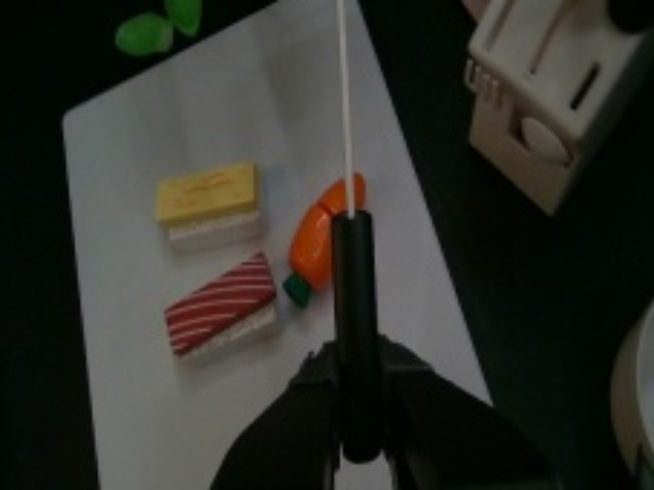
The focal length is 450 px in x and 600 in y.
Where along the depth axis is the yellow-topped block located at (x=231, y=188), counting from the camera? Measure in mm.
345mm
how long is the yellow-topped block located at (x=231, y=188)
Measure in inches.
3.2in
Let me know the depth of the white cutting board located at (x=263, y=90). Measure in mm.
402mm
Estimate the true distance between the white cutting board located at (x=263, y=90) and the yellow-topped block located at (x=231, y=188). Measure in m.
0.098m
